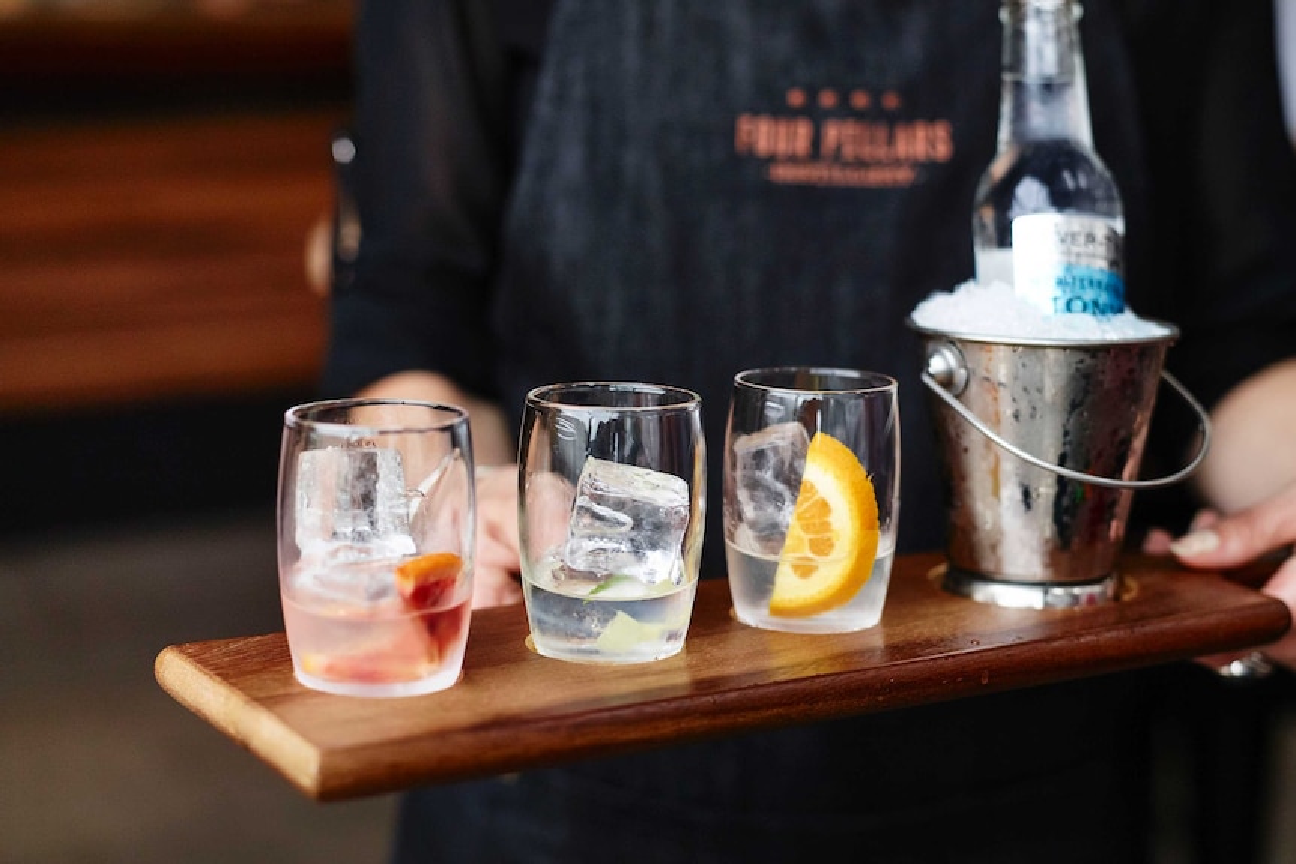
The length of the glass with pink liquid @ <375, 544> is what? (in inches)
About 3.7 inches.
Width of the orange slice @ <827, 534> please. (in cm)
Around 3.2 centimetres across.
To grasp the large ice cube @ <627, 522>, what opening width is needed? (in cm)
Just about 4.0 centimetres.
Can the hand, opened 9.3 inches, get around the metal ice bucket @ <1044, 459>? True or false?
true
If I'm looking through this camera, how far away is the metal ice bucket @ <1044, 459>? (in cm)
Depth: 79.9 centimetres.
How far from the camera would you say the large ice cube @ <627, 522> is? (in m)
0.720 metres, roughly.
